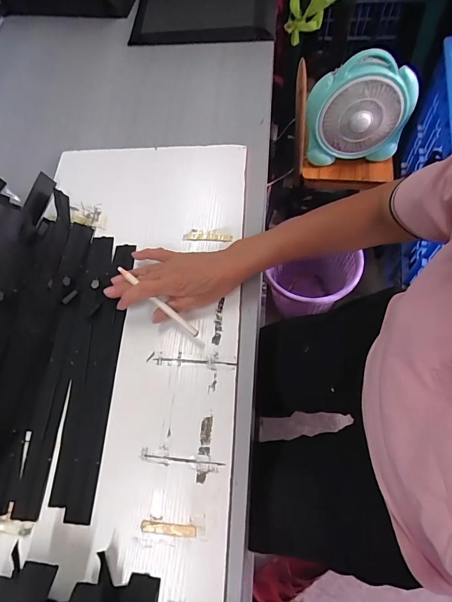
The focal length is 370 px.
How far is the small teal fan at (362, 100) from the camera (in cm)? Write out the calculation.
Edge pixels: (373, 48), (373, 162)
True size across the view ≈ 26.9 cm
Apparent size = 162 - 48 = 114 px
Depth = focal length · true size / apparent size = 370 · 26.9 / 114 = 87.3 cm
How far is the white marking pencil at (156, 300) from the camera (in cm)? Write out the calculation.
Edge pixels: (117, 268), (197, 336)
True size across the view ≈ 13.2 cm
Apparent size = √((197 - 117)² + (336 - 268)²) = 105 px
Depth = focal length · true size / apparent size = 370 · 13.2 / 105 = 46.5 cm
